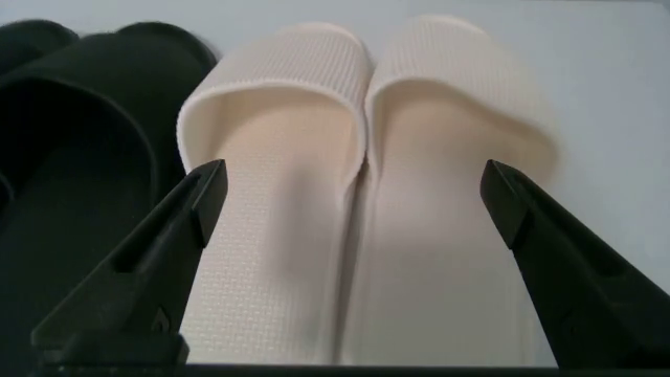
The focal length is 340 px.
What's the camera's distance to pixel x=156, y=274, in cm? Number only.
7.4
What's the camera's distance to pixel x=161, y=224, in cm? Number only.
8.8
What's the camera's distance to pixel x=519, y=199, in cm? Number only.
9.8
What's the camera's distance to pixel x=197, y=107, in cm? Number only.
16.9
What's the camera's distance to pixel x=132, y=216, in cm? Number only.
17.3
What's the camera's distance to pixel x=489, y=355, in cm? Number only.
15.4
